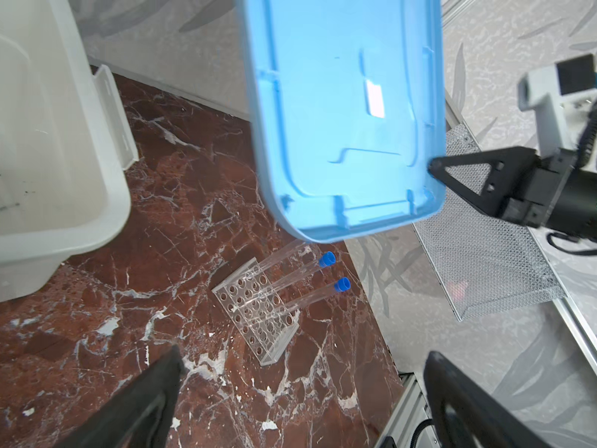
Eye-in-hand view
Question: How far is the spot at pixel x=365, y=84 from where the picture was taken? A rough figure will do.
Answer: About 0.21 m from the camera.

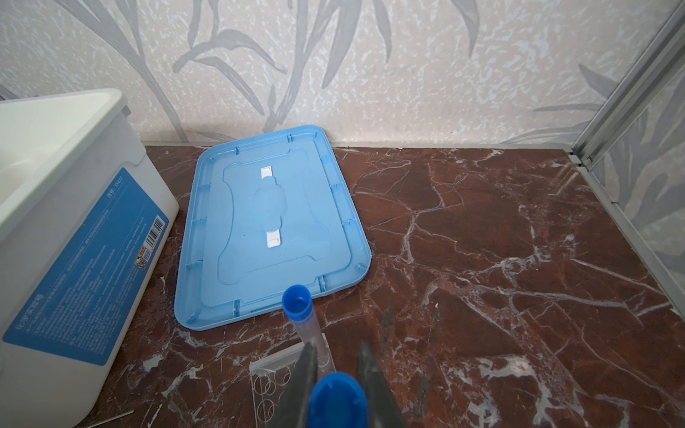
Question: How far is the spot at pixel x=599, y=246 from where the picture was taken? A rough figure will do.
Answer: About 0.31 m from the camera.

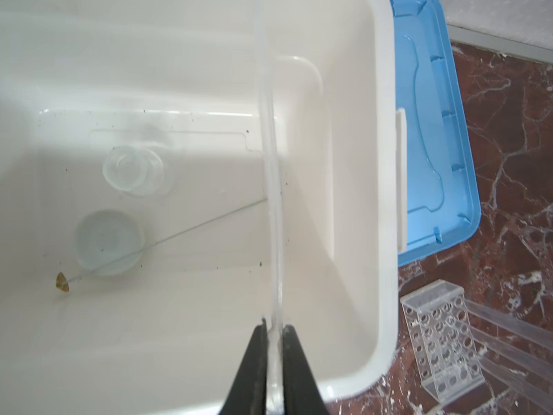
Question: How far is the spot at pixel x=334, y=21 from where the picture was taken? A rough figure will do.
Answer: About 0.15 m from the camera.

